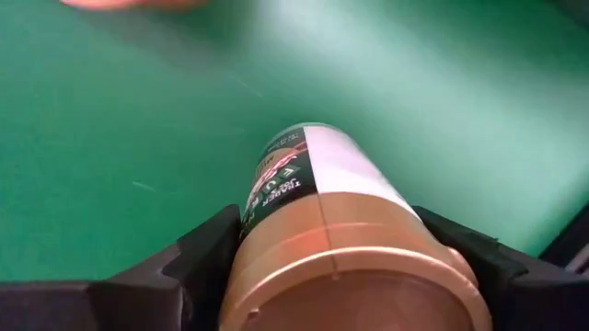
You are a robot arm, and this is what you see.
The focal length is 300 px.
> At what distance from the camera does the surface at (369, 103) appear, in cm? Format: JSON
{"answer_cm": 18.0}
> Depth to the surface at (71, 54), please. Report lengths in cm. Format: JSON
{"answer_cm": 17.3}
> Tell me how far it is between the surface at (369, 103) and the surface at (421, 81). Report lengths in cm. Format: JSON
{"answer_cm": 3.2}
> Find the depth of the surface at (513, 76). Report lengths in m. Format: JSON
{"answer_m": 0.173}
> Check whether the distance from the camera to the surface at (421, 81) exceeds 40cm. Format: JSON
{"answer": false}
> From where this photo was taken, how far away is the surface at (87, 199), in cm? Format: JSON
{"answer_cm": 20.0}
